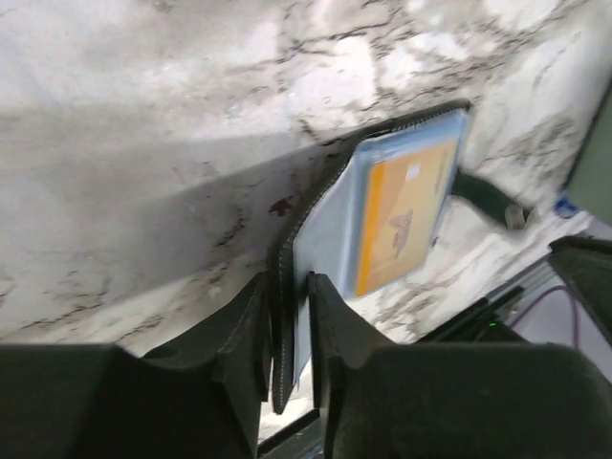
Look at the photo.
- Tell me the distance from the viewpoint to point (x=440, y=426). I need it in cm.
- 3.0 cm
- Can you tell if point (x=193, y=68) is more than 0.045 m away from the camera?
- Yes
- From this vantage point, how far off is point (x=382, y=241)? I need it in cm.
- 19.6 cm
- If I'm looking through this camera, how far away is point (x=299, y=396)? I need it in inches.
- 10.9 in
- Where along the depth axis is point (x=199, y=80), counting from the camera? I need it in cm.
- 11.1 cm
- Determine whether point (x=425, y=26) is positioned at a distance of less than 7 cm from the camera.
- No
